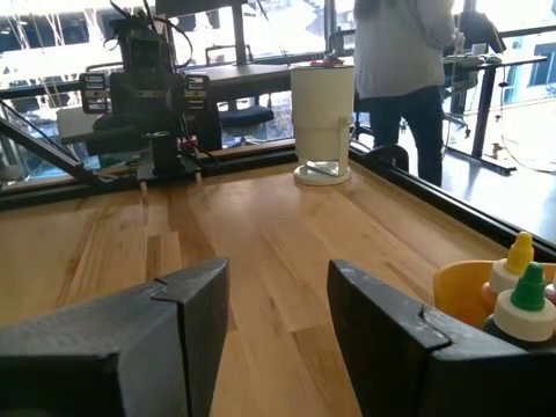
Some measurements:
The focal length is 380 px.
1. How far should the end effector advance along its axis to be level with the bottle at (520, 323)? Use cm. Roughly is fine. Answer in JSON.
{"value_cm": 6}
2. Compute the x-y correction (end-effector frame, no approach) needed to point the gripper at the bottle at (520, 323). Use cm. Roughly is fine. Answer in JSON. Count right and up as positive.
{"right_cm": 13, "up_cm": -6}
